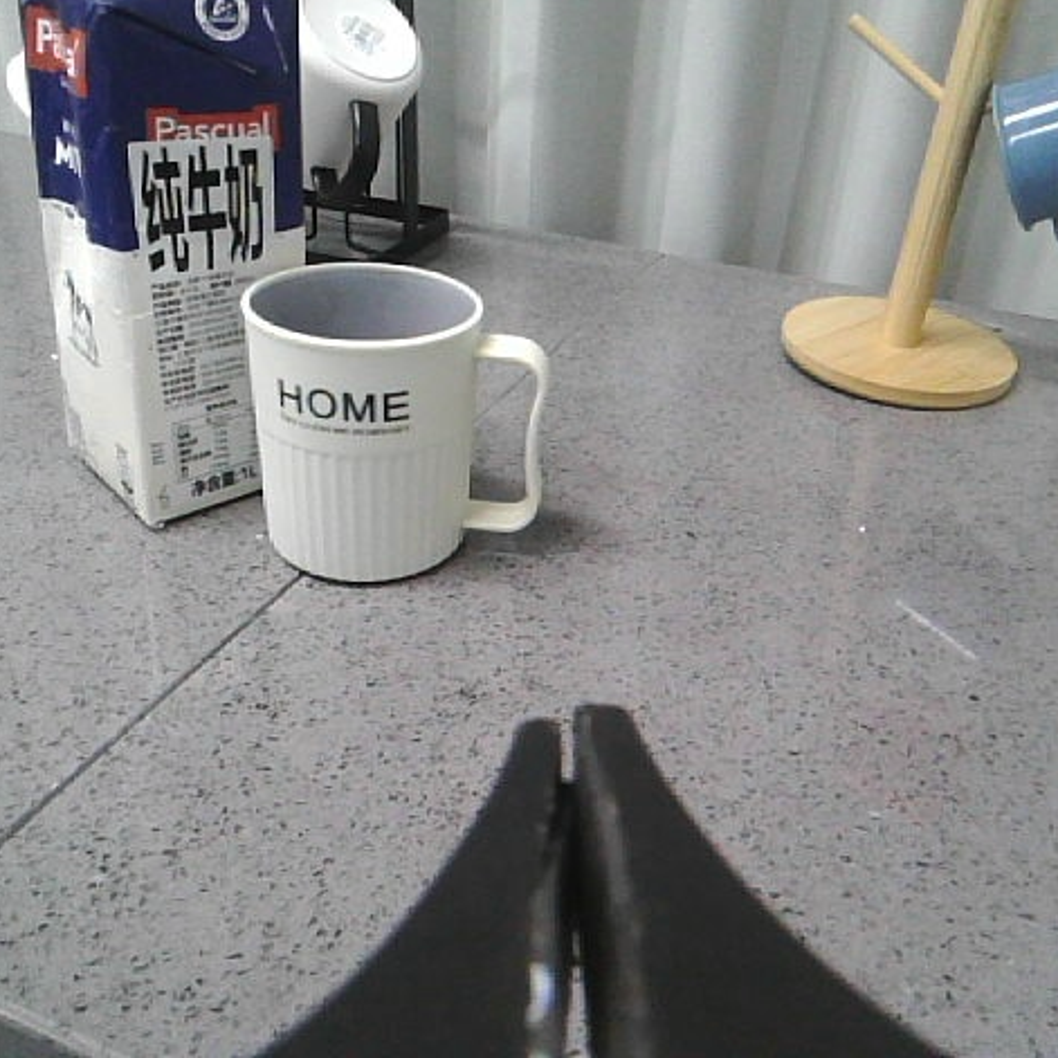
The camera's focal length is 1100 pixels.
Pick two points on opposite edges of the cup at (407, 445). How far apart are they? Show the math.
Actual size ≈ 11.4 cm
Edges: (387, 263), (421, 571)
Size in pixels = sqrt((421 - 387)^2 + (571 - 263)^2) = 310 px
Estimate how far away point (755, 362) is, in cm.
60.9
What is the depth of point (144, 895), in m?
0.282
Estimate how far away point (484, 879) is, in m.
0.081
